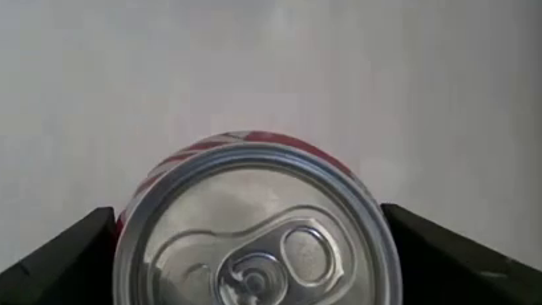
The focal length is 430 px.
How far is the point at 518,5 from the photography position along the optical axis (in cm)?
26.5

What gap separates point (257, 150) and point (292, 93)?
0.142m

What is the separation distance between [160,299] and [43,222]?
13.9 cm

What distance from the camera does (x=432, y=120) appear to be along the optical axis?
23.8 cm

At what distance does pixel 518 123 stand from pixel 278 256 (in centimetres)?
20.6

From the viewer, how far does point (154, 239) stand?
0.277ft

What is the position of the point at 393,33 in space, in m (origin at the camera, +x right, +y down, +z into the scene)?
(0.066, -0.065, 0.248)

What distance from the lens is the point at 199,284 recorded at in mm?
84

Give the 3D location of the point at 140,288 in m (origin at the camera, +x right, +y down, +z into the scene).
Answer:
(-0.026, 0.027, 0.082)

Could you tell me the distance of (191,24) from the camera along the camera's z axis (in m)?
0.230

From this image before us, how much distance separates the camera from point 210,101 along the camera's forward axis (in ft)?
0.723

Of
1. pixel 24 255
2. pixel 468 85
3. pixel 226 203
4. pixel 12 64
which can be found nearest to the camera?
pixel 226 203

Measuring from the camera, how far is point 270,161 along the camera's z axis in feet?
0.298

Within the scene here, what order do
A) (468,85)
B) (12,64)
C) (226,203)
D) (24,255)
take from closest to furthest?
(226,203)
(24,255)
(12,64)
(468,85)

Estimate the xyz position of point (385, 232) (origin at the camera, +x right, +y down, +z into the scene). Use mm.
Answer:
(23, 16, 91)

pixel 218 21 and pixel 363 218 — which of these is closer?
pixel 363 218

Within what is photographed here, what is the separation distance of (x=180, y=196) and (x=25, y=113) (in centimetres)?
15.9

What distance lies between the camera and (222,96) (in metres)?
0.222

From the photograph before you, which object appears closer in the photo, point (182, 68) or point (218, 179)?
point (218, 179)

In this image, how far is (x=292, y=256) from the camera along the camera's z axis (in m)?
0.088

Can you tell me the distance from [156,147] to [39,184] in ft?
0.196

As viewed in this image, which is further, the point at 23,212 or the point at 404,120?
the point at 404,120
